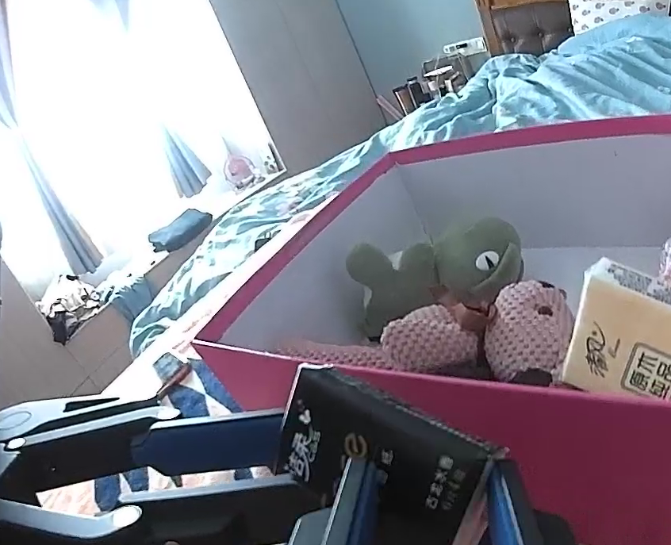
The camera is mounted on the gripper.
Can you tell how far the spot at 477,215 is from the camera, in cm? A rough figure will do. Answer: It's roughly 40cm from the lens.
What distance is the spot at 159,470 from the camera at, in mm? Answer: Roughly 153mm.
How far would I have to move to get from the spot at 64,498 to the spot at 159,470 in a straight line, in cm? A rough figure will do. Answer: Roughly 37cm.
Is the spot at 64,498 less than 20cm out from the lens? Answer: no
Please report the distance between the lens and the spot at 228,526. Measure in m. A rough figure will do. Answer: Around 0.11m.
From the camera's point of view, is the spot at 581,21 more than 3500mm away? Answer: no
